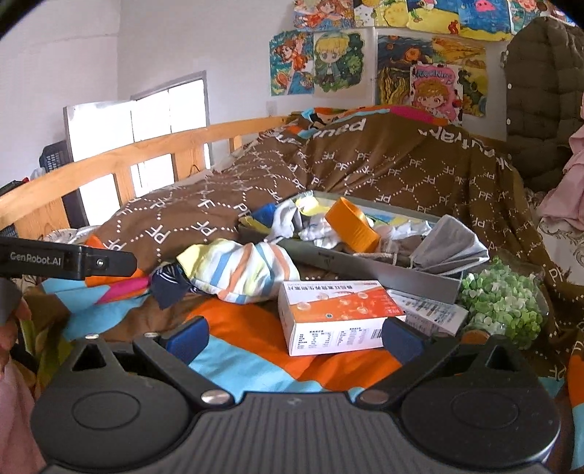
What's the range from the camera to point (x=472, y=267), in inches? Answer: Approximately 11.6 in
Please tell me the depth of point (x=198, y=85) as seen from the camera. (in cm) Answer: Approximately 145.5 cm
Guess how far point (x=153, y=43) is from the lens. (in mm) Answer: Approximately 1412 mm
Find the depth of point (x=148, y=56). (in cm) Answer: Approximately 149.2 cm
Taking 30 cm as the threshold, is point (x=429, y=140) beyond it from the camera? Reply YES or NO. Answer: YES
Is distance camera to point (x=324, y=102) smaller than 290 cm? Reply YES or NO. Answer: YES
